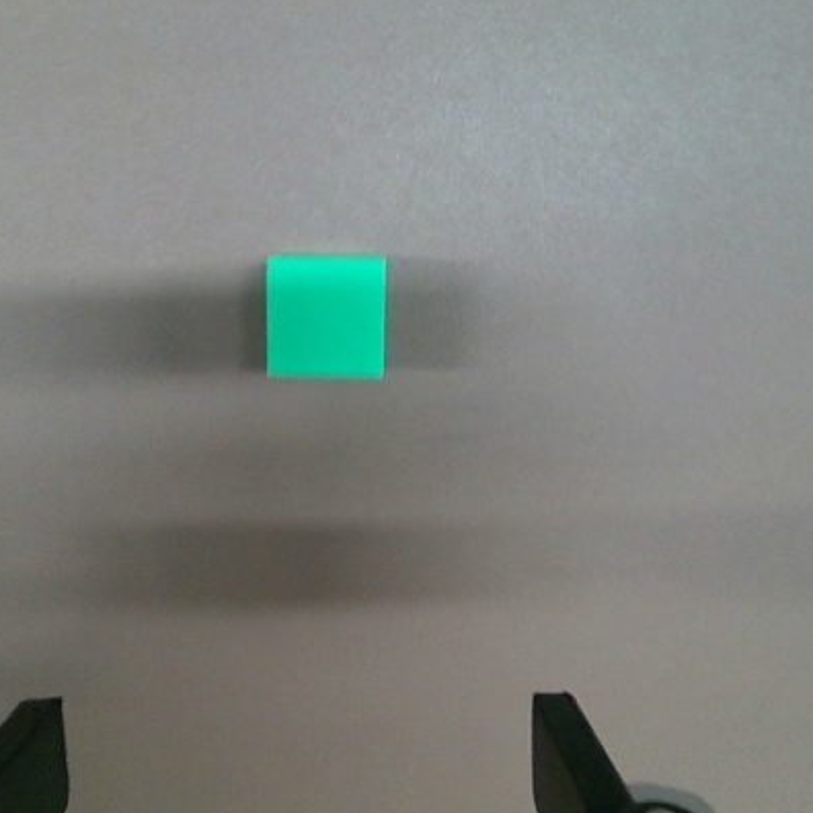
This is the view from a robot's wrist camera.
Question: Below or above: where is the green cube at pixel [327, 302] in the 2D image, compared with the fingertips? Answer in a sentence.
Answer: The green cube at pixel [327, 302] appears above the fingertips in the 2D image.

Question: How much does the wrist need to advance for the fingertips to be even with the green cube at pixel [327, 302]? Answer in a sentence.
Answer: In the gripper's forward direction, the gap from the tips to the green cube at pixel [327, 302] measures 8.8 centimeters.

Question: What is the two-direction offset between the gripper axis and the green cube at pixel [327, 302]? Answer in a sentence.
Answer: To center the green cube at pixel [327, 302] on the tool axis, the gripper moves 0.4 centimeters right and 8.6 centimeters up.

